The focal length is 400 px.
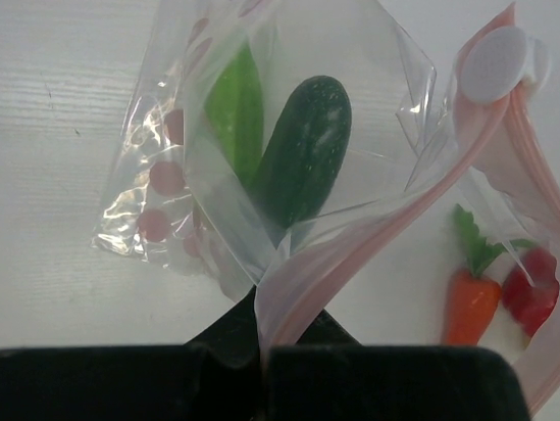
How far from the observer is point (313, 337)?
0.261 feet

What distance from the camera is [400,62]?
1.056 feet

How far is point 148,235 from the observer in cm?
31.7

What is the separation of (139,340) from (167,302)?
40mm

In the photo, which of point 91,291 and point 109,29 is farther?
point 91,291

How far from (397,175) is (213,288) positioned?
0.601 feet

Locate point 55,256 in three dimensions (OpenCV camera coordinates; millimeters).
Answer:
(-171, 36, 311)

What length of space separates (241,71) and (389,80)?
123 millimetres

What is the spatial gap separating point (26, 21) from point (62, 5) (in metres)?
0.03

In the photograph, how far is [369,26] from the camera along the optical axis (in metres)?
0.31

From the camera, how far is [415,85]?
0.33 metres

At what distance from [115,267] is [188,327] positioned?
3.07 inches

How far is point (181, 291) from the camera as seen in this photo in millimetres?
333

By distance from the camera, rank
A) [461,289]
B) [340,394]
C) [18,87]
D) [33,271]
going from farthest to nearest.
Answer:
[461,289] > [33,271] > [18,87] > [340,394]

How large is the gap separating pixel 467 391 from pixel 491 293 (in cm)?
36.4

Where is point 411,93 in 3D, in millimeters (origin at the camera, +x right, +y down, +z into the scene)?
(109, -96, 327)

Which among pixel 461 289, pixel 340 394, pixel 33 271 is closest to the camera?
pixel 340 394

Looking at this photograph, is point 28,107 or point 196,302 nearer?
point 28,107

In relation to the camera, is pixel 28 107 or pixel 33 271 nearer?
pixel 28 107

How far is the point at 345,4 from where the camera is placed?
306 millimetres

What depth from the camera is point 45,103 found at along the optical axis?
11.35 inches

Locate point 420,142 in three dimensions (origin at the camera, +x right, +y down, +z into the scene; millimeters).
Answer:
(119, -57, 334)

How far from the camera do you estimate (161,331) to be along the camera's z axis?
33.7 cm
